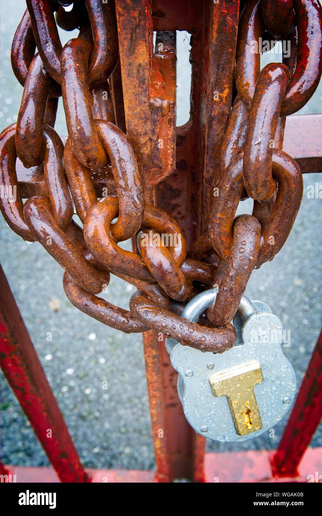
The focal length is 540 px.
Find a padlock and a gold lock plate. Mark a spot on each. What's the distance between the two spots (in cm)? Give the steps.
Padlock: at (235, 375), depth: about 27.3 cm
Gold lock plate: at (240, 395), depth: about 27.9 cm
Difference in the image plane: about 1.2 cm
Depth difference = 27.9 - 27.3 = 0.6 cm
Distance = sqrt(difference in the image plane^2 + depth difference^2) = sqrt(1.2^2 + 0.6^2) = 1.3 cm
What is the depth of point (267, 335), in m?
0.269
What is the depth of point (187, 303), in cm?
25.2
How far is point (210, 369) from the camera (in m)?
0.273
